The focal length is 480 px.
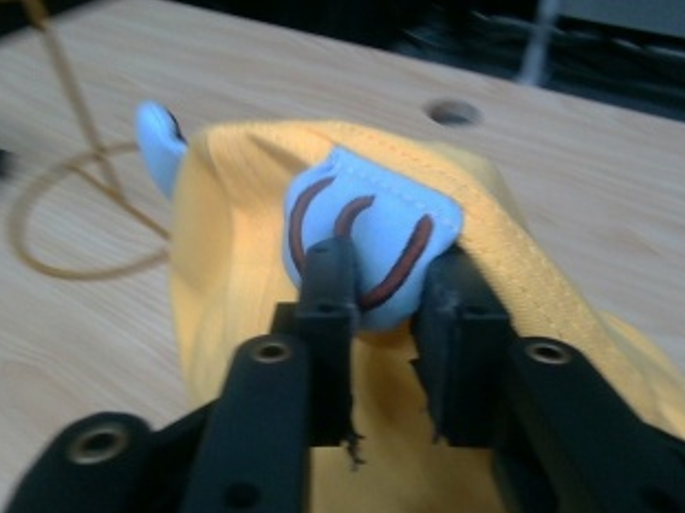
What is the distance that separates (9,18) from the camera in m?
0.640

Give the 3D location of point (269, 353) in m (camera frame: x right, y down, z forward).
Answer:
(-0.011, 0.015, 0.071)

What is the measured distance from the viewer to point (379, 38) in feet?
6.044

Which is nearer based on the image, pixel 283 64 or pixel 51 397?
pixel 51 397

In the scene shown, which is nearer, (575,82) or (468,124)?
(468,124)

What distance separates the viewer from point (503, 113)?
1.492ft

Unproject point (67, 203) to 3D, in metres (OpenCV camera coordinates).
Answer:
(-0.218, -0.042, 0.373)

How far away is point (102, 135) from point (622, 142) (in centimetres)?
46.7

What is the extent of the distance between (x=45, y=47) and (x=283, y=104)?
0.338 metres

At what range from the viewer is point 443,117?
1.483 ft

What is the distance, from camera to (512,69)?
177.1 cm

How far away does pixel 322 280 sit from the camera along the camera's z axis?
8.6 cm

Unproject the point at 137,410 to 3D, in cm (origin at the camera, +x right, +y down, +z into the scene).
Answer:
(-11.0, 8.3, 25.4)

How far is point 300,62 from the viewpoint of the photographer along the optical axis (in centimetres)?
53.4

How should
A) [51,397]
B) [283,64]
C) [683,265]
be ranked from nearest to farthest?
[51,397]
[683,265]
[283,64]

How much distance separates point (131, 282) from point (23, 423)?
10.2 cm

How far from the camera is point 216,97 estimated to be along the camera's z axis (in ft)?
1.585

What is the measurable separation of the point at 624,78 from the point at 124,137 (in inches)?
72.87

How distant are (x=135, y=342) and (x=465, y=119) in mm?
339

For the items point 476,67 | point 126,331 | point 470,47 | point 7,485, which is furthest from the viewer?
point 470,47

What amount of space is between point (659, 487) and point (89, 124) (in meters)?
0.511

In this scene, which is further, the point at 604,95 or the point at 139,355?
the point at 604,95

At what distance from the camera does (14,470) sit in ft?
0.767
